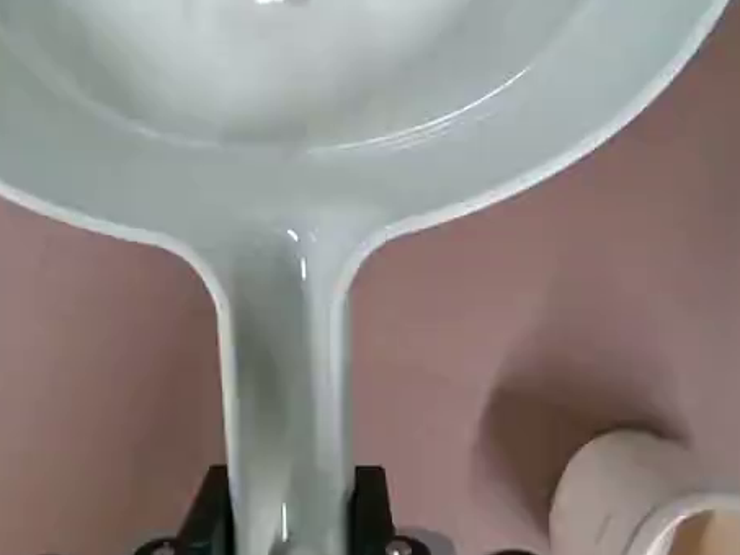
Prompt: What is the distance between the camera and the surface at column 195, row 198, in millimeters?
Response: 166 millimetres

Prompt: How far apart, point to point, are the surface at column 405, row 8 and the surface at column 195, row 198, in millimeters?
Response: 83 millimetres

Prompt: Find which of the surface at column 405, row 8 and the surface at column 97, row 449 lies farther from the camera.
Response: the surface at column 97, row 449

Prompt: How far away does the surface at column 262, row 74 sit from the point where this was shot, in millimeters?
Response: 186 millimetres

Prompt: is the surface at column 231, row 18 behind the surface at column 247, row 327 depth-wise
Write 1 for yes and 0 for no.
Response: 1

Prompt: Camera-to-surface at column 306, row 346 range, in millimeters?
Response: 145 millimetres

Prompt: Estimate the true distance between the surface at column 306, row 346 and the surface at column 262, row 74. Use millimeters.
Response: 89 millimetres

